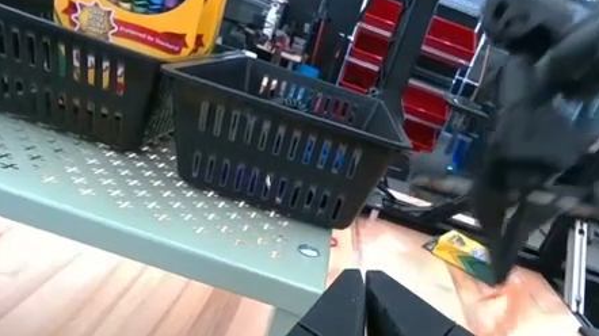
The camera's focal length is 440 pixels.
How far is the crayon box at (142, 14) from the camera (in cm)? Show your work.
Physical span ≈ 7.4 cm
Endpoints: (57, 14), (202, 14)
Span in pixels = 202 − 57 = 145 px
Depth = focal length × physical span ÷ span in pixels = 440 × 7.4 ÷ 145 = 22.5 cm
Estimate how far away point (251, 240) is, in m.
0.19
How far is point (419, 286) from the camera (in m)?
0.54
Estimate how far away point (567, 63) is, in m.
0.34
